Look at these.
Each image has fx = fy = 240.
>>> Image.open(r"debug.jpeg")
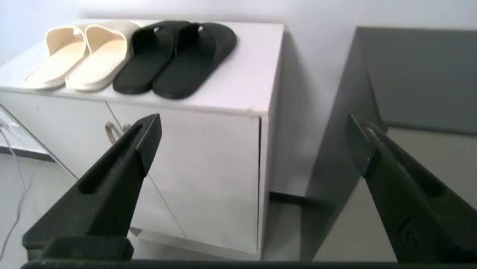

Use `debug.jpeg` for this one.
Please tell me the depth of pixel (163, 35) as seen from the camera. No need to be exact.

49 cm

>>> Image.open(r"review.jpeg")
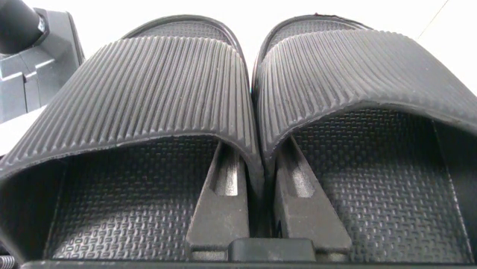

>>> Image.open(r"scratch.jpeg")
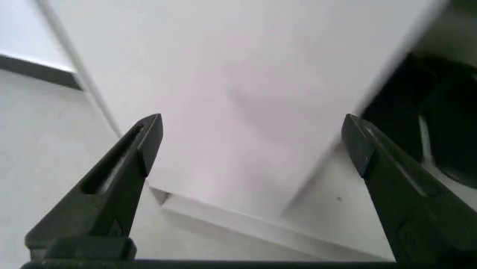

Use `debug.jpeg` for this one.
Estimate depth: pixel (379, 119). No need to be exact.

34 cm

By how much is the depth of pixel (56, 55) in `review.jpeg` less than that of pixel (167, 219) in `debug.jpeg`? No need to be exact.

41 cm

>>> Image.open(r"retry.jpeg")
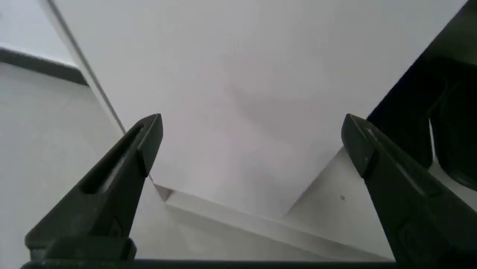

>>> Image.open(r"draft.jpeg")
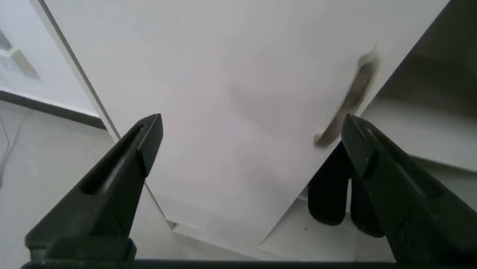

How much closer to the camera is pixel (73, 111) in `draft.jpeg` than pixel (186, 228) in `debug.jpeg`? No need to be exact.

14 cm

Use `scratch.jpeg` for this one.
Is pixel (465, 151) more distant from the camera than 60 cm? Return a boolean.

False

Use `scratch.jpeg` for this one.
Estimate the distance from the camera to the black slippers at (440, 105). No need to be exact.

34 cm

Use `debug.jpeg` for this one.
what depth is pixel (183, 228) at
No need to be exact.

83 cm

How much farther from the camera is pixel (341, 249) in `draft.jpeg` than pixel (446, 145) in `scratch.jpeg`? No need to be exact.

30 cm

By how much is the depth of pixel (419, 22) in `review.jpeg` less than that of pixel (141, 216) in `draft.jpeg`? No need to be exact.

37 cm

